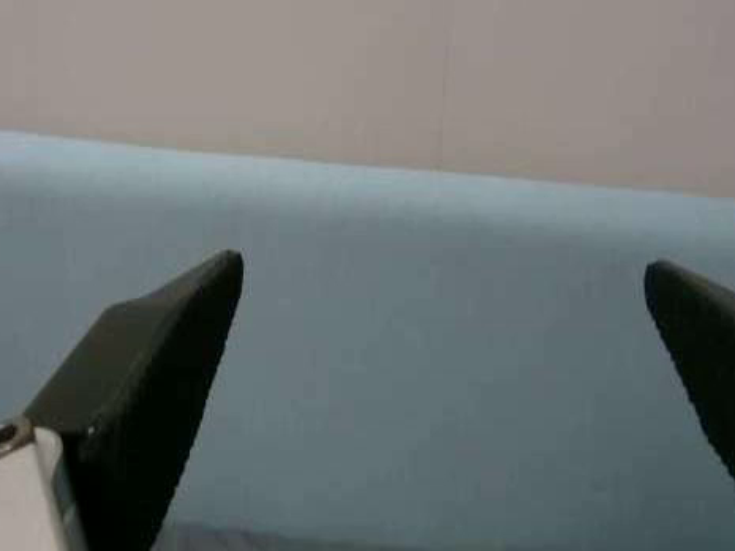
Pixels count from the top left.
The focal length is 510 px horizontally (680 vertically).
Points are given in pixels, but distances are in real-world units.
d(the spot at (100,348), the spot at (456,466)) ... 28.5 cm
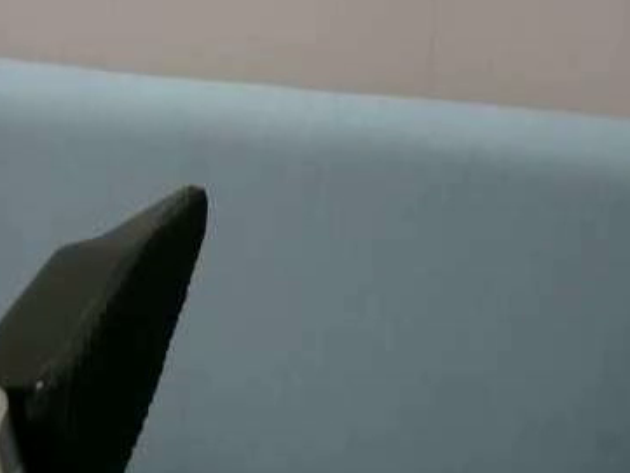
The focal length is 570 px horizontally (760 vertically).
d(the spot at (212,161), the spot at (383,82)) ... 15.6 cm
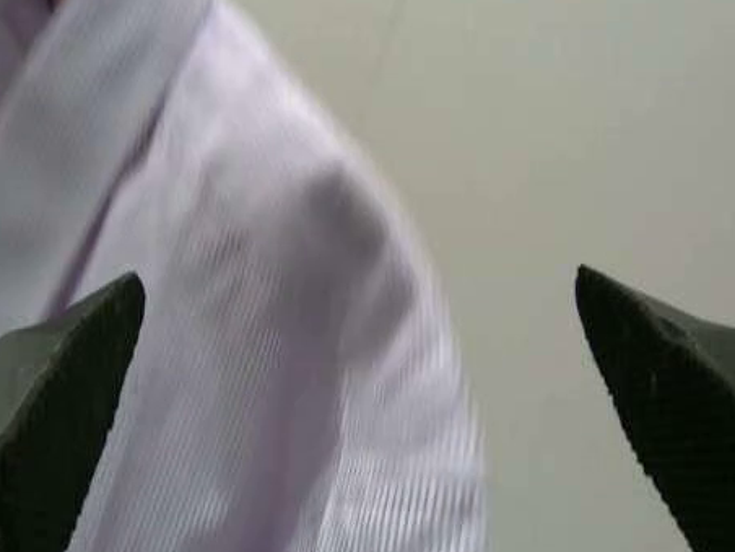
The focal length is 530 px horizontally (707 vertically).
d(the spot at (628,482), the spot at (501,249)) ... 22.1 cm
